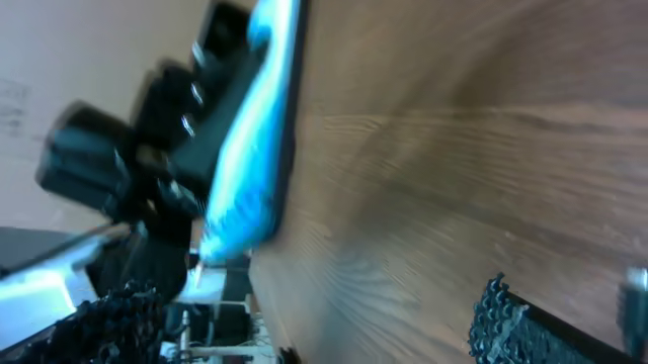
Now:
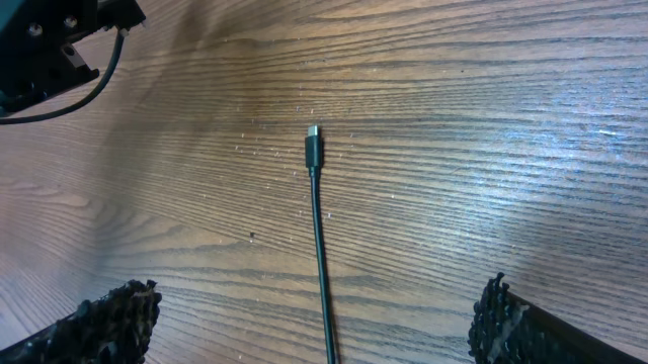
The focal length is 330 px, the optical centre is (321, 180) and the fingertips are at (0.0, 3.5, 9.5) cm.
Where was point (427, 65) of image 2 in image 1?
out of view
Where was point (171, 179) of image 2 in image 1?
[413, 250]
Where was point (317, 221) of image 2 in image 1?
out of view
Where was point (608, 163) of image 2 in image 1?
out of view
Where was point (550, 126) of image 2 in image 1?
out of view
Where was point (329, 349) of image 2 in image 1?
out of view
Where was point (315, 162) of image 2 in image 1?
[639, 330]
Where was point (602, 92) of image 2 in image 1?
out of view
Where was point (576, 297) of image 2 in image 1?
out of view
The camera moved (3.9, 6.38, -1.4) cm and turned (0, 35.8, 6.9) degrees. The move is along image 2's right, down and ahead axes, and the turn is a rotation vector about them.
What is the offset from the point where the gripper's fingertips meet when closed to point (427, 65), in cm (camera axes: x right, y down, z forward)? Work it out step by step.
Match in image 1: out of view, so can't triangulate
Depth by eye ≈ 18.1 cm
Right of the camera = (x − centre x) × depth / focal length = (427 − 321) × 18.1 / 330 = 5.8 cm
Down from the camera = (y − centre y) × depth / focal length = (65 − 180) × 18.1 / 330 = -6.3 cm
From the fingertips = (right, down, depth) − fingertips = (5.8, -6.3, 18.1) − (0.0, 3.5, 9.5) = (5.8, -9.8, 8.6) cm
If I closed now, would that point be between the fingertips? no
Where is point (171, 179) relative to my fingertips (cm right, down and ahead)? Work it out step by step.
Match in image 1: (413, 250)
Lens distortion: small
Without the rotation = (413, 250) rotated by (0, -35.8, -6.9) degrees = (208, 252)
Disparity in y = 252 − 179 = 73 px
Pixels from centre = 252 − 180 = 72 px
Depth = (focal length × move down − pixels from centre × move ahead) / disparity = (330 × 6.38 − 72 × (-1.4)) / 73 = (2105.4 − (-100.8)) / 73 = 2206.2 / 73 = 30.2 cm
Right of the camera = (x − centre x) × depth / focal length = (171 − 321) × 30.2 / 330 = -13.7 cm
Down from the camera = (y − centre y) × depth / focal length = (179 − 180) × 30.2 / 330 = -0.1 cm
From the fingertips = (right, down, depth) − fingertips = (-13.7, -0.1, 30.2) − (0.0, 3.5, 9.5) = (-13.7, -3.6, 20.7) cm
If I closed now, would that point be between the fingertips? no
